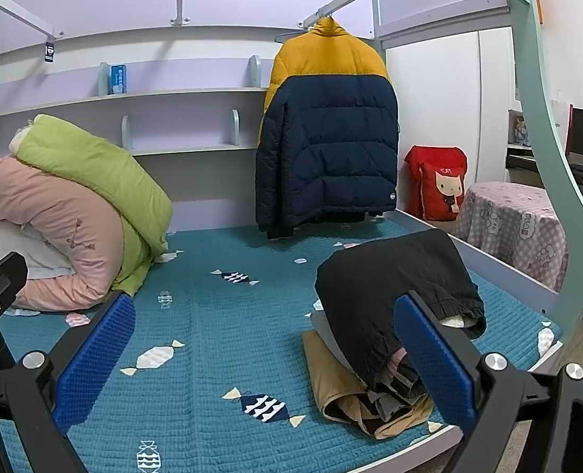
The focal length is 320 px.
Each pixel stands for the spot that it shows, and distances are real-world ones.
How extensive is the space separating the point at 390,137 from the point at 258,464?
1.19 meters

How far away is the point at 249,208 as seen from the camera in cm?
157.2

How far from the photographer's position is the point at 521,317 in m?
0.75

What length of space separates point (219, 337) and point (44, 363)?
746 mm

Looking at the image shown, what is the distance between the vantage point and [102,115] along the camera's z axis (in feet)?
3.90

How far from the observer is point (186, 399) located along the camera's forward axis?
565mm

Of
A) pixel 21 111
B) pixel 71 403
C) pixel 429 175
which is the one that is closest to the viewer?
pixel 71 403

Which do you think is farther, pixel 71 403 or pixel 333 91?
pixel 333 91

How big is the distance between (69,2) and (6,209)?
107.3cm

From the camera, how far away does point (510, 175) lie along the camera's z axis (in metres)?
1.82

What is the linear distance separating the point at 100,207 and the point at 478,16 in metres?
1.48

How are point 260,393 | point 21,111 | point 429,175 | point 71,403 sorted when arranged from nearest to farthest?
1. point 71,403
2. point 260,393
3. point 21,111
4. point 429,175

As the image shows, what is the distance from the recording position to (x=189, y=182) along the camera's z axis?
145.6 centimetres

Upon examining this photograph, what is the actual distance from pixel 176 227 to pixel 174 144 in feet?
1.34

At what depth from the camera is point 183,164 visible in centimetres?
141.9

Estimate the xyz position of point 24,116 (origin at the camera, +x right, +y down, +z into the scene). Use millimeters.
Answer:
(-1277, -550, 1073)

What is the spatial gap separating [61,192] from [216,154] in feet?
2.67

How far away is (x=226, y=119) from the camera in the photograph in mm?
1366

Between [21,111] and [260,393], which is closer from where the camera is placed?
[260,393]

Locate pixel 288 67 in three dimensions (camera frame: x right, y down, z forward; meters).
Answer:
(0.001, -0.631, 1.097)

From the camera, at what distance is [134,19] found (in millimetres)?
1082

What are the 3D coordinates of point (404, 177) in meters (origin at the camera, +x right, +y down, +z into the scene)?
(0.663, -0.332, 1.777)
